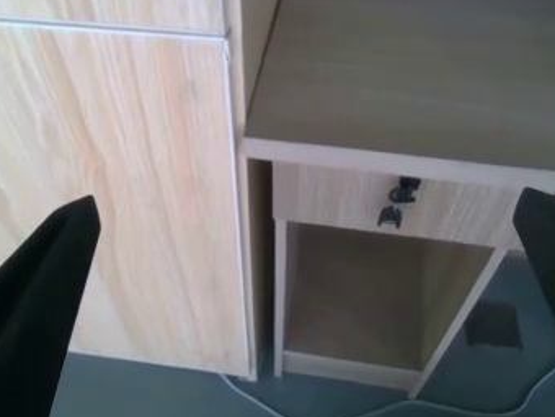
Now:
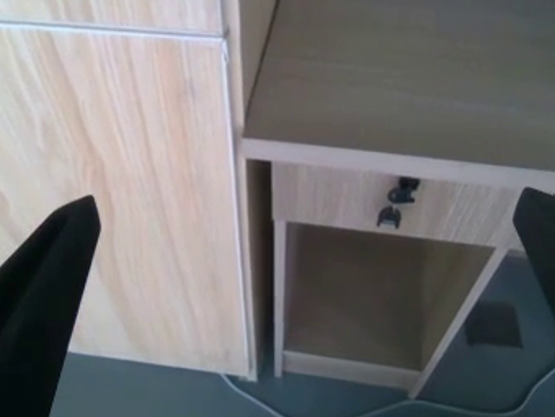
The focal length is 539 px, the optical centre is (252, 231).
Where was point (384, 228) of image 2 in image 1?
[385, 227]
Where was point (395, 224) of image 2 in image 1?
[396, 224]
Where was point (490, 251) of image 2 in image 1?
[490, 251]
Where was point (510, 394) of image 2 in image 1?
[509, 395]
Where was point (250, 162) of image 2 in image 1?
[251, 162]
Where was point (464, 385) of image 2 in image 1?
[464, 385]
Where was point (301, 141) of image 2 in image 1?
[302, 141]
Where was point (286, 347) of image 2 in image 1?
[286, 347]
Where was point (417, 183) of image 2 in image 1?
[418, 183]
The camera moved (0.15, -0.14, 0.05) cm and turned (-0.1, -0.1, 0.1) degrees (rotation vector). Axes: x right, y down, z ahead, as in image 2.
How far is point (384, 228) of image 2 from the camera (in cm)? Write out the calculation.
In image 1: (385, 227)
Lens distortion: small
With the camera's turn undone = (385, 227) rotated by (0.1, 0.1, -0.1) degrees = (386, 226)
Parallax in x = 386 - 384 = 2 px, too small to triangulate
Estimated depth: about 61.8 cm
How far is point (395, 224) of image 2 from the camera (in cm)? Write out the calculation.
In image 1: (396, 224)
Lens distortion: small
With the camera's turn undone = (396, 224) rotated by (0.1, 0.1, -0.1) degrees = (397, 223)
Parallax in x = 397 - 395 = 2 px, too small to triangulate
Estimated depth: about 59.1 cm
